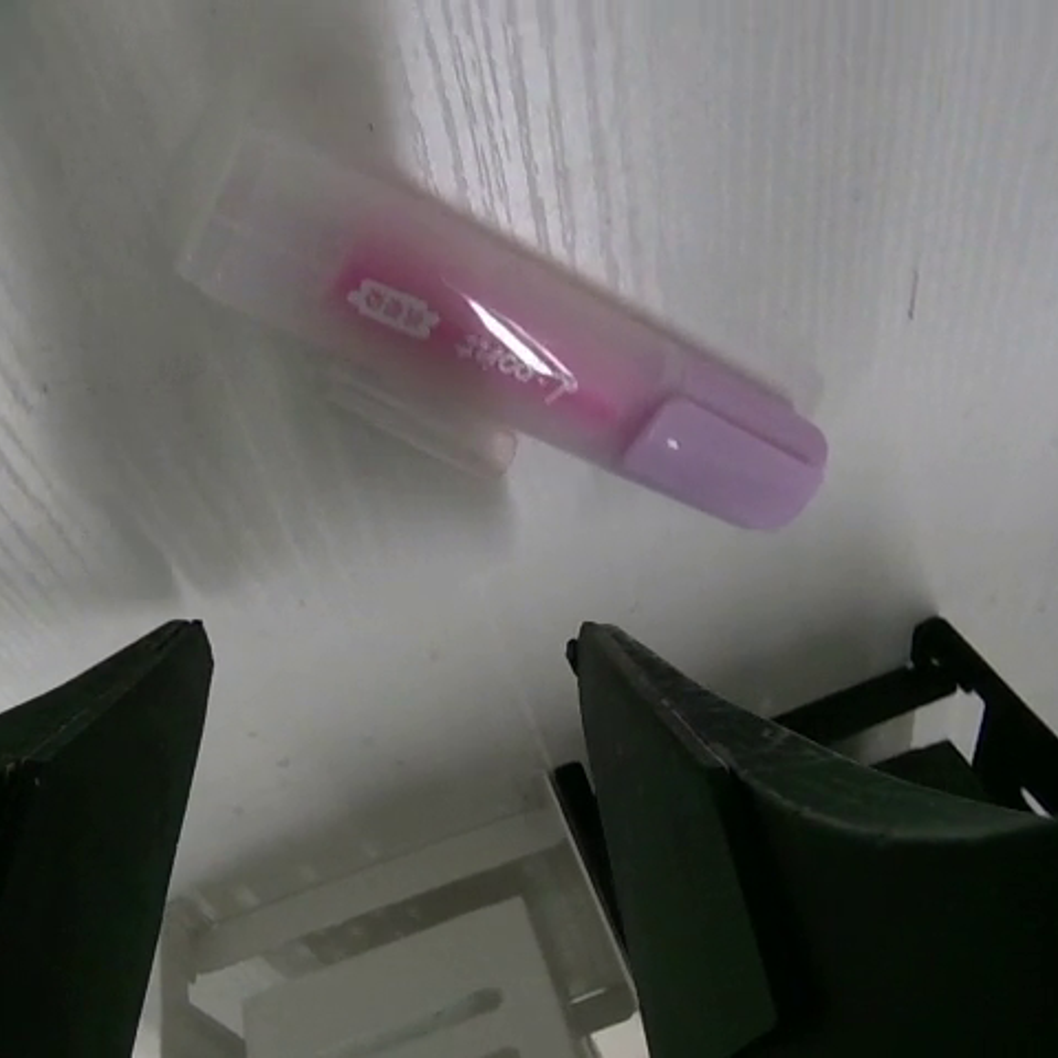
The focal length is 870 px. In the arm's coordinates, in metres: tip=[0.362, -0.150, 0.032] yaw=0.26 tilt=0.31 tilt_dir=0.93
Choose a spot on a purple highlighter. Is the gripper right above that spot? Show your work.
Purple highlighter: pixel (318, 247)
Going straight down, the gripper lands at: (370, 567)
Gap right in the picture: about -0.005 m
Gap up in the picture: about 0.066 m
Picture right, in the arm's axes = (cos(yaw), sin(yaw)) = (cos(0.26), sin(0.26)) = (0.966, 0.257)
Picture up, in the arm's axes = (-sin(yaw), cos(yaw)) = (-0.257, 0.966)
Move = gap right * picture right + gap up * picture up = -0.005 * (0.966, 0.257) + 0.066 * (-0.257, 0.966) = (-0.022, 0.062) m
Goal = tip + move = (0.362, -0.150) + (-0.022, 0.062) = (0.340, -0.088) m
Distance to move = sqrt((-0.022)^2 + 0.062^2) = 0.066 m
Lined up (within 0.02 m)? 0.066 >= 0.02, so no
